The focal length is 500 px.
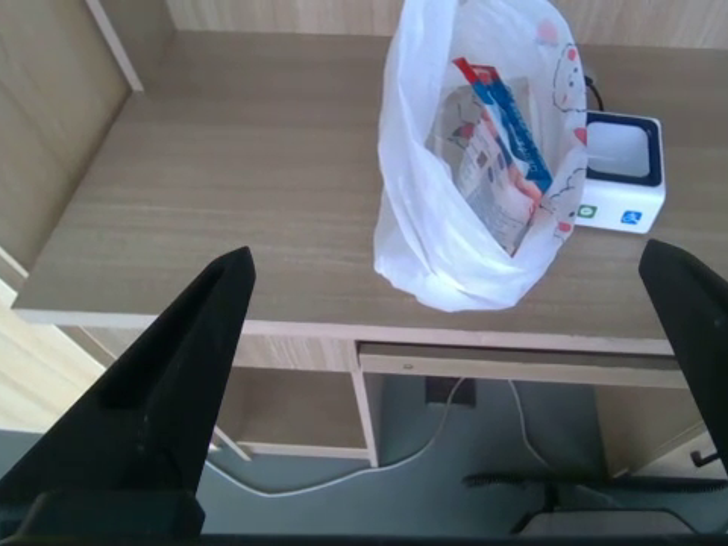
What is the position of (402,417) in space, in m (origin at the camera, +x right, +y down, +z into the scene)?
(0.082, 0.319, 1.104)

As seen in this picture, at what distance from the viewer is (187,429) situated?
0.309 ft

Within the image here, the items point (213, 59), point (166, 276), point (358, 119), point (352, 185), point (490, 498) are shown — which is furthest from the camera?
point (490, 498)

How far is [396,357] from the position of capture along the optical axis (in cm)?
55.1

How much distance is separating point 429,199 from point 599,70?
45.7 centimetres

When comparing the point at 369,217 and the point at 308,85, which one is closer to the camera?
the point at 369,217

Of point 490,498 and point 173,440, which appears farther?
point 490,498

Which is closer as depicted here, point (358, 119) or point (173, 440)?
point (173, 440)

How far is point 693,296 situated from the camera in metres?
0.10

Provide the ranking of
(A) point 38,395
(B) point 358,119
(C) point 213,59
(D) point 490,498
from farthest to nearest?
1. (D) point 490,498
2. (A) point 38,395
3. (C) point 213,59
4. (B) point 358,119

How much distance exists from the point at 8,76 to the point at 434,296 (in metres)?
0.45

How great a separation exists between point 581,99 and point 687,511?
0.92m

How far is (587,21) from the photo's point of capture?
674 millimetres

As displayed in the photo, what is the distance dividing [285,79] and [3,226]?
359 mm

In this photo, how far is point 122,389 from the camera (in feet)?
0.28

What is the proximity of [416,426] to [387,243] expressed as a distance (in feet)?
2.42

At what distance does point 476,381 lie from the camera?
1.15 metres

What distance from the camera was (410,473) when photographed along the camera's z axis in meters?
1.03

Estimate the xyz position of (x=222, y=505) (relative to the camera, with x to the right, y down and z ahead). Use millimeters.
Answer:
(-284, 465, 1019)

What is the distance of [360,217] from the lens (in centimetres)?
53.1

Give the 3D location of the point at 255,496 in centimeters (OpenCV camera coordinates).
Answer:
(-21.9, 45.1, 102.6)

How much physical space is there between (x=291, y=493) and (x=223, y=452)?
174 mm

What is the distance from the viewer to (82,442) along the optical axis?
2.98 inches
